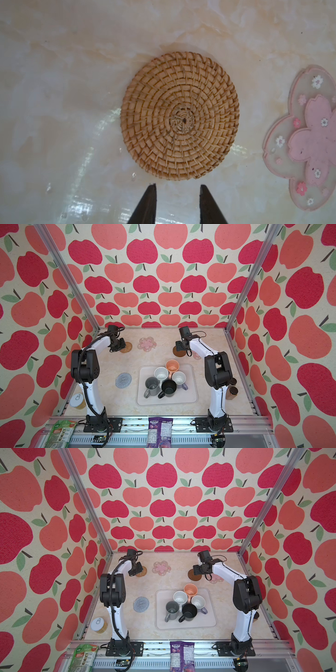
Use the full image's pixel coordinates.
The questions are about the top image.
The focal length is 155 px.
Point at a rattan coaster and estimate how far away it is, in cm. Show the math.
Position in the image: (179, 115)
Edge pixels: (179, 52), (179, 180)
Size in the image = 180 - 52 = 128 px
True size ~ 10.6 cm
Distance = focal length * true size / size in the image = 155 * 10.6 / 128 = 12.8 cm
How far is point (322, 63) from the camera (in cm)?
17.2
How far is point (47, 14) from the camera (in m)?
0.11
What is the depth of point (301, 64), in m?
0.17
